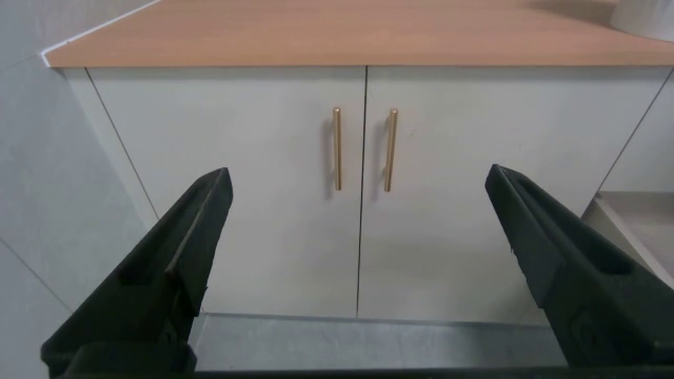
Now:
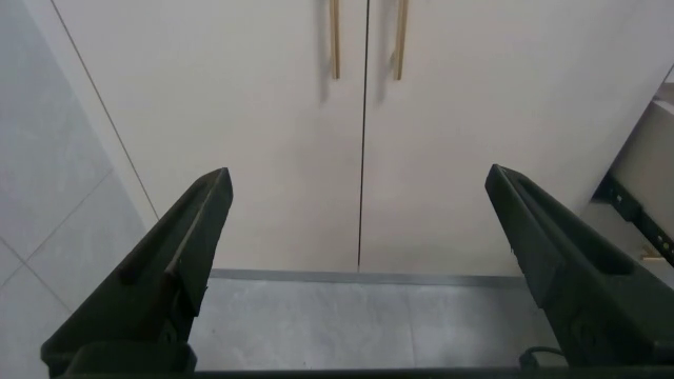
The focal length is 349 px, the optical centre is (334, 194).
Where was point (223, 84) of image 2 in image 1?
[247, 186]
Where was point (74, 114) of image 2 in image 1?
[124, 206]
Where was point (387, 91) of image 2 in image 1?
[379, 194]
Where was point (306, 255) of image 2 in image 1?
[312, 303]
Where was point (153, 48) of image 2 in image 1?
[191, 162]
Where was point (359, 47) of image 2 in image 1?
[357, 165]
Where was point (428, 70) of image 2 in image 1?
[412, 180]
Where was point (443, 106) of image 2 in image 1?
[425, 203]
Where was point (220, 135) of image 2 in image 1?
[242, 219]
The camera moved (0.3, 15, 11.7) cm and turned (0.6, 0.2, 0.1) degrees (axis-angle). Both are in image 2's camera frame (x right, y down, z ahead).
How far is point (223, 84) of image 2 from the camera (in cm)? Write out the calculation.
Match in image 1: (247, 186)
Lens distortion: small
Without the rotation = (247, 186) rotated by (-0.6, -0.2, -0.1) degrees = (246, 190)
Disparity in y = 190 - 84 = 106 px
Pixels from centre = 190 - 194 = -4 px
Depth = (focal length × move down - pixels from centre × move ahead) / disparity = (349 × 15 - (-4) × 11.7) / 106 = (5235 - (-46.8)) / 106 = 5281.8 / 106 = 49.8 cm
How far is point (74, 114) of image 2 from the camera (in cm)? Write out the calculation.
Match in image 1: (124, 206)
Lens distortion: small
Without the rotation = (124, 206) rotated by (-0.6, -0.2, -0.1) degrees = (122, 210)
Disparity in y = 210 - 114 = 96 px
Pixels from centre = 210 - 194 = 16 px
Depth = (focal length × move down - pixels from centre × move ahead) / disparity = (349 × 15 - 16 × 11.7) / 96 = (5235 - 187.2) / 96 = 5047.8 / 96 = 52.6 cm
